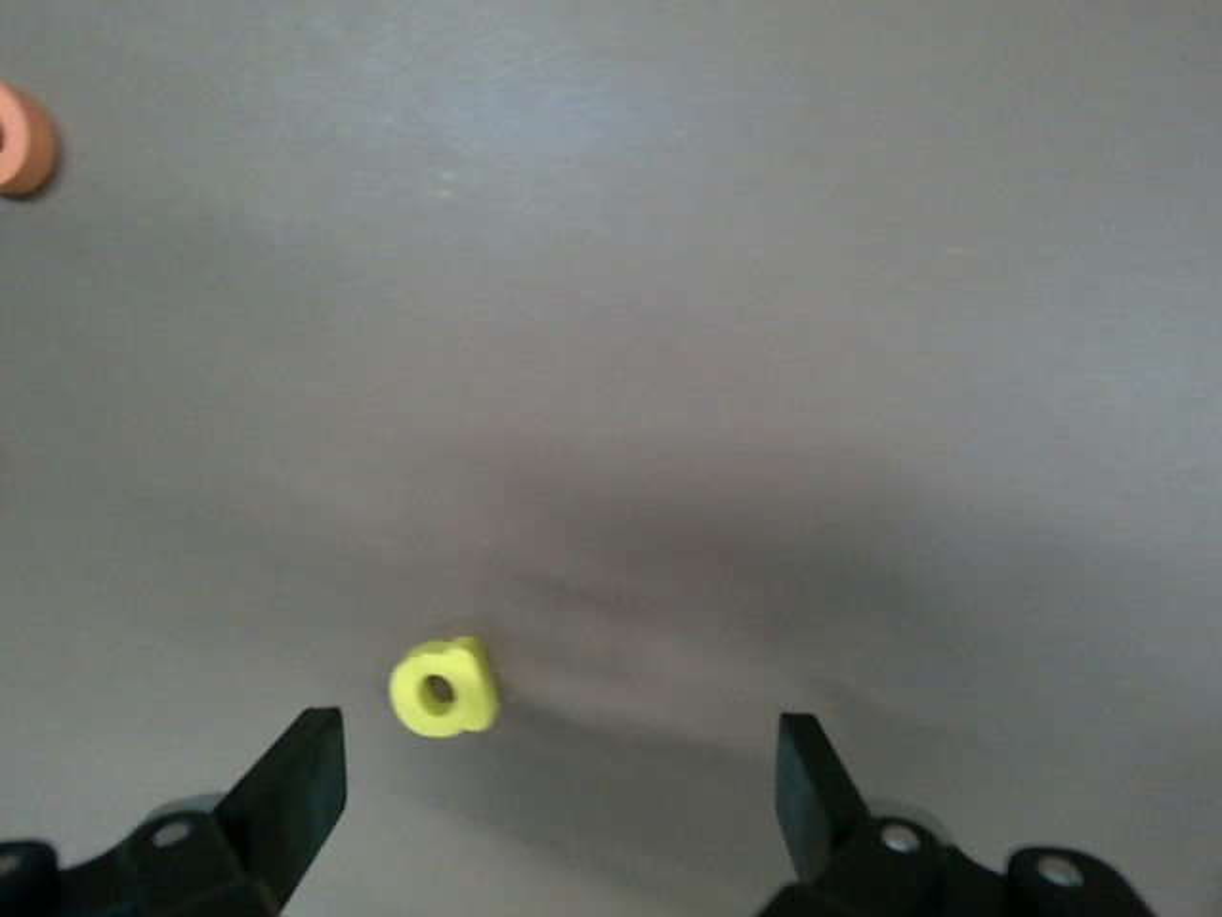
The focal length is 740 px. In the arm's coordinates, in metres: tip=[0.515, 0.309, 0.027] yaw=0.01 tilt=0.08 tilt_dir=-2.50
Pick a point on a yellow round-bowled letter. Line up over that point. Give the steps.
Yellow round-bowled letter: pixel (443, 690)
Where the gripper would land: (581, 666)
Offset right in the picture ≈ -0.037 m
Offset up in the picture ≈ -0.007 m
Picture right, in the arm's axes = (cos(yaw), sin(yaw)) = (cos(0.01), sin(0.01)) = (1.000, 0.010)
Picture up, in the arm's axes = (-sin(yaw), cos(yaw)) = (-0.010, 1.000)
Move = offset right × picture right + offset up × picture up = -0.037 × (1.000, 0.010) + (-0.007) × (-0.010, 1.000) = (-0.037, -0.007) m
New position = tip + move = (0.515, 0.309) + (-0.037, -0.007) = (0.478, 0.302) m
Distance to move = √((-0.037)² + (-0.007)²) = 0.038 m
Lined up before moving (within 0.02 m)? 0.038 ≥ 0.02, so no
